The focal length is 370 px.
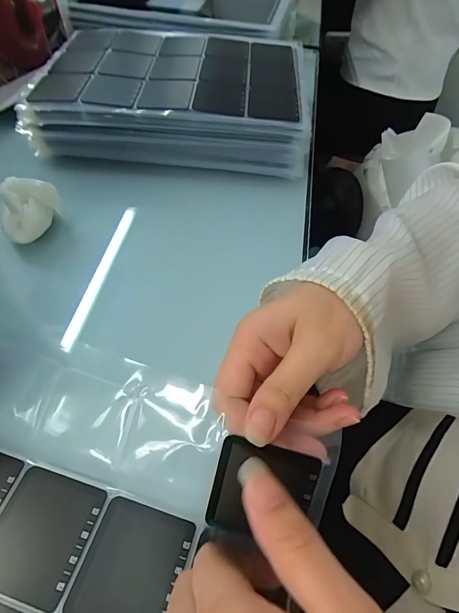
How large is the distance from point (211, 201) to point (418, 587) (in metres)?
0.382

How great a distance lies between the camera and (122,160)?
1.262 feet

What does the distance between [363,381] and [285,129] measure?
0.240 meters

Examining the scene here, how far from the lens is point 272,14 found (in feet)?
2.209

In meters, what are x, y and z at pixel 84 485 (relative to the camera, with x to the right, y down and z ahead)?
(-0.082, 0.102, 0.211)

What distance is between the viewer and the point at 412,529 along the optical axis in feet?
0.889

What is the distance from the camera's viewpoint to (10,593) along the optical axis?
0.593 feet

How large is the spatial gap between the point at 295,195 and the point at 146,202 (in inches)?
6.70

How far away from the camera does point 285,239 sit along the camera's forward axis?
18.46 inches

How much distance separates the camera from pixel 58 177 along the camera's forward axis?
409 millimetres

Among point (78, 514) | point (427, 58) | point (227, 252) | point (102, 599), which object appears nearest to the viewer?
point (102, 599)

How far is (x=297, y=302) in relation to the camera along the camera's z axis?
0.199 metres

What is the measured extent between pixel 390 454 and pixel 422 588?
96mm

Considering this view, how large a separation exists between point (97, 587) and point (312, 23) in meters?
1.182

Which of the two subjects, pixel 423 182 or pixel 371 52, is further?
pixel 371 52

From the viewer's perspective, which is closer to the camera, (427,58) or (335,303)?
(335,303)

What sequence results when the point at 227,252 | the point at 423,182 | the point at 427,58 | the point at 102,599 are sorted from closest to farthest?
the point at 102,599 < the point at 423,182 < the point at 227,252 < the point at 427,58

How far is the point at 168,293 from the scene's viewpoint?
0.526 metres

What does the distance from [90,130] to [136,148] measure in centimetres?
4.5

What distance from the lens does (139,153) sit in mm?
376

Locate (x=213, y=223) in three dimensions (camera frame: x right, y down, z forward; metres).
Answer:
(-0.019, -0.101, 0.453)

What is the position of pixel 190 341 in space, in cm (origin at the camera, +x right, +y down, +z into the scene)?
(-6.0, 5.3, 56.9)
